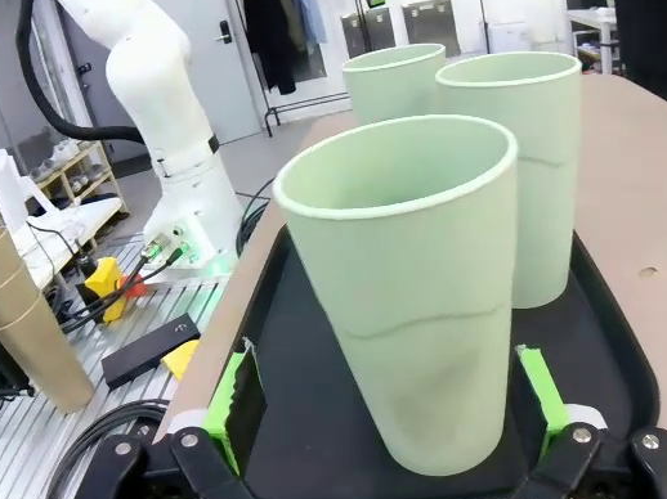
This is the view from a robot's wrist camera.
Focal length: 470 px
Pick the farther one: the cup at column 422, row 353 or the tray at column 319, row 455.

The tray

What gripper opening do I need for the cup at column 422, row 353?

Around 2.8 inches

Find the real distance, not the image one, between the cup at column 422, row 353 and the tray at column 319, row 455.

Around 4.6 inches

